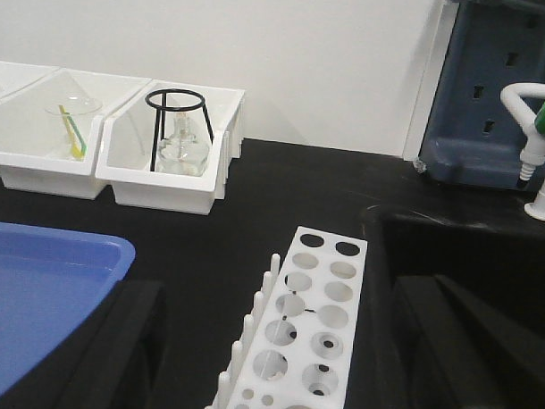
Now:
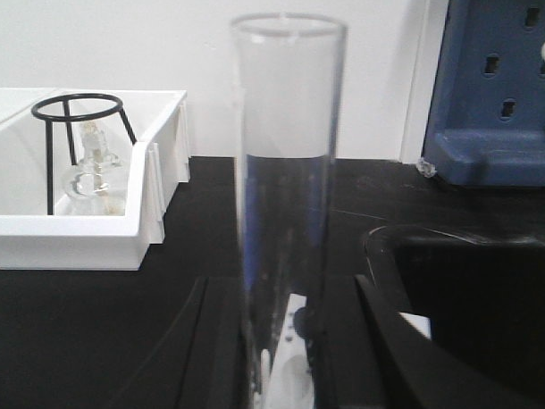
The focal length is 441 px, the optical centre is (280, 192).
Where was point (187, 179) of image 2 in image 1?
[238, 156]
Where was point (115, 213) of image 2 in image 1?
[192, 175]
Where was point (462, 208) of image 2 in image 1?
[439, 198]
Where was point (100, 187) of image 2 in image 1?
[182, 155]
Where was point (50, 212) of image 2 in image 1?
[152, 169]
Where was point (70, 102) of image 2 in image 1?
[167, 94]
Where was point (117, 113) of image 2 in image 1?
[201, 108]
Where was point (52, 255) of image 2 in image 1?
[153, 199]
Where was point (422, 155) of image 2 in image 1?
[418, 155]
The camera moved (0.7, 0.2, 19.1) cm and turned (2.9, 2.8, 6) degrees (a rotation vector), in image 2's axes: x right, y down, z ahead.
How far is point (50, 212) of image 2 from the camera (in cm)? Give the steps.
Match in image 1: (152, 169)
Lens distortion: small
Without the rotation = (152, 169) rotated by (-2.9, -2.8, -6) degrees = (128, 206)
Disparity in x = 128 - 50 = 78 px
Pixels from centre = 128 - 280 = -152 px
Depth = (focal length * move right - pixels from centre * move ahead) / disparity = (441 * 0.7 - (-152) * 19.1) / 78 = (308.7 - (-2903.2)) / 78 = 3211.9 / 78 = 41.2 cm
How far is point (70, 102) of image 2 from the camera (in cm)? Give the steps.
Match in image 1: (167, 94)
Lens distortion: small
Without the rotation = (167, 94) rotated by (-2.9, -2.8, -6) degrees = (136, 129)
Disparity in x = 136 - 70 = 66 px
Pixels from centre = 136 - 280 = -144 px
Depth = (focal length * move right - pixels from centre * move ahead) / disparity = (441 * 0.7 - (-144) * 19.1) / 66 = (308.7 - (-2750.4)) / 66 = 3059.1 / 66 = 46.4 cm
